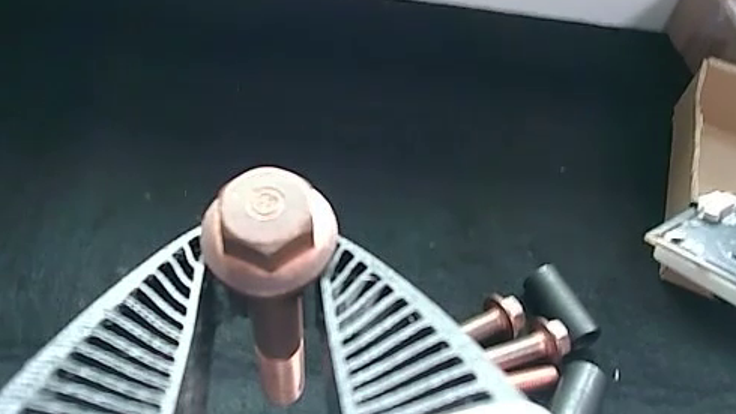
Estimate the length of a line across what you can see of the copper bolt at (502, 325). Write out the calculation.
True span ≈ 1.8 cm
Edges: (484, 309), (514, 336)
Span in pixels = √((514 - 484)² + (336 - 309)²) = 40 px
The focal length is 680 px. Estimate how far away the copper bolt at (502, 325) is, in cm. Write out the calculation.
Depth = focal length × true span / span in pixels = 680 × 1.8 / 40 = 30.6 cm
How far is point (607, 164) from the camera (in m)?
0.42
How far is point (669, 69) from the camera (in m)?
0.53
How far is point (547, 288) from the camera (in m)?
0.33
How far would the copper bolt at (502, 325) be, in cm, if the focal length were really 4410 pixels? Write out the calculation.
Depth = focal length × true span / span in pixels = 4410 × 1.8 / 40 = 198.4 cm
